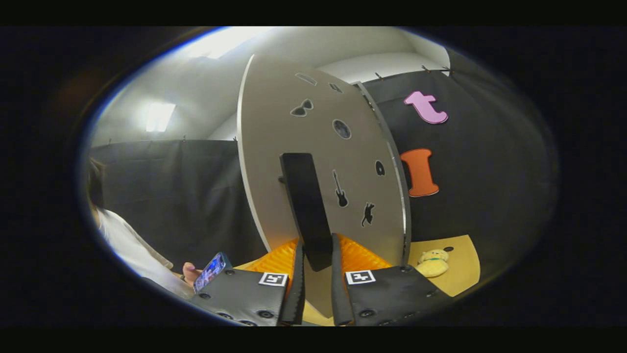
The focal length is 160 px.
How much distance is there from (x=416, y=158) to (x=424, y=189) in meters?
0.17

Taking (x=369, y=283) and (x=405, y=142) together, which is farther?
(x=405, y=142)

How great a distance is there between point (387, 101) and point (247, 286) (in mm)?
944

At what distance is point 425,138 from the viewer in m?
0.62

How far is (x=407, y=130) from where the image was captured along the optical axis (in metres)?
0.67

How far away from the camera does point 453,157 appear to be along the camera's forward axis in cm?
54.7

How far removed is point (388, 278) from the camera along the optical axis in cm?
7.0

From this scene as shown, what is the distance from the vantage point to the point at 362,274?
0.254 ft

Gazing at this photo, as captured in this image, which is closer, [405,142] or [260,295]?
[260,295]

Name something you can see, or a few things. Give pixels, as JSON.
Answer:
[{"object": "phone", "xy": [210, 271]}, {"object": "pale grey cabinet door", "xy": [275, 147]}, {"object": "long black bar handle", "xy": [306, 206]}, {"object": "small soft yellow plush bear", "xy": [432, 261]}, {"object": "white sleeve", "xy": [129, 247]}, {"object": "light wooden tabletop", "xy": [465, 274]}]

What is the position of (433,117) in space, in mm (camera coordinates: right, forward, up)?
(565, 571, 364)

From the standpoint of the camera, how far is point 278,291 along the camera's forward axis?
63 mm

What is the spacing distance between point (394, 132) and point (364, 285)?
0.81 meters

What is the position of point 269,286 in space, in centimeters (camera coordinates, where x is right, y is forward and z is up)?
(-2.6, 6.7, -6.4)

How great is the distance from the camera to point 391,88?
0.67m

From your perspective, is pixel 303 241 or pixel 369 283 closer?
pixel 369 283

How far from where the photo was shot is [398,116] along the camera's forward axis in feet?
2.23

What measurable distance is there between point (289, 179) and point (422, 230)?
2.648 ft
